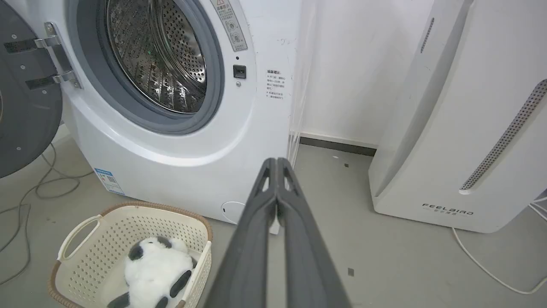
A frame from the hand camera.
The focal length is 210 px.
Operator: How far off is the point at (186,291) from whoever took this picture (cm)? Don't use digits.
Robot: thirty-seven centimetres
Operator: Measure the point at (186,291) to the point at (75,60), straight line. Use cm. Don't use digits.
Robot: fifty-three centimetres
Operator: How much distance separates the camera from the point at (492,195) (cm)? Don't use digits.
Robot: fifty-four centimetres
Operator: how far apart the point at (358,220) and the point at (212,155)
Use cm. Don't use digits.
Robot: fifty-two centimetres
